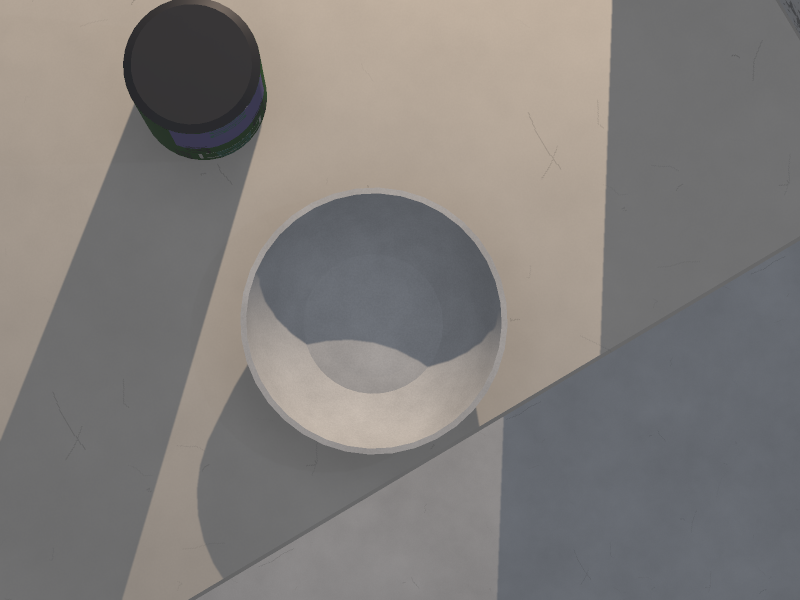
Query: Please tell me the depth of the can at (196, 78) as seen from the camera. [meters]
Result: 1.27
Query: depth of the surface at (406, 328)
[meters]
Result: 1.38
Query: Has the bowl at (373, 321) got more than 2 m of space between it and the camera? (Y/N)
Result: N
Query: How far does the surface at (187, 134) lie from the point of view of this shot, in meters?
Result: 1.27
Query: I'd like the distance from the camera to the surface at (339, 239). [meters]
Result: 1.37
